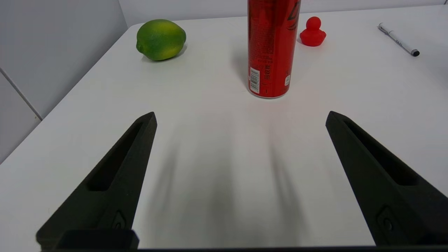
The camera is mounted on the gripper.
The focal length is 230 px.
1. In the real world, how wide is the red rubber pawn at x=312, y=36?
Roughly 38 mm
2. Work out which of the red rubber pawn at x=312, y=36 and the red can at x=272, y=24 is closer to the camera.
The red can
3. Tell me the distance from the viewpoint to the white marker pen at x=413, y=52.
Roughly 364 mm
